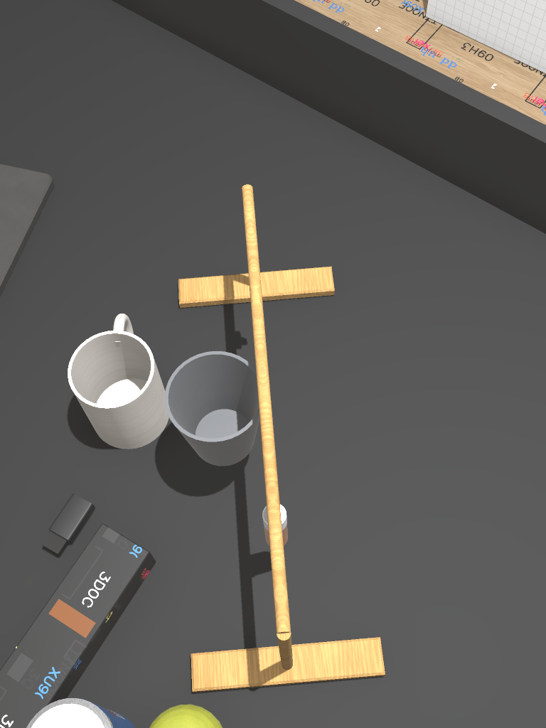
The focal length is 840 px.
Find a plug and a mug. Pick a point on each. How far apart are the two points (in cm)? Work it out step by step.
Plug: at (68, 524), depth ~ 75.9 cm
Mug: at (116, 381), depth ~ 83.2 cm
Offset across the image ~ 13.0 cm
Depth offset = 83.2 - 75.9 = 7.3 cm
Distance = sqrt(offset across the image**2 + depth offset**2) = sqrt(13.0**2 + 7.3**2) = 14.9 cm
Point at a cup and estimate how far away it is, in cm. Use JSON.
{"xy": [215, 406], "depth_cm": 76.6}
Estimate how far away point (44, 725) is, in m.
0.584
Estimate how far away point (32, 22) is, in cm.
107.1
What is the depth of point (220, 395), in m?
0.753
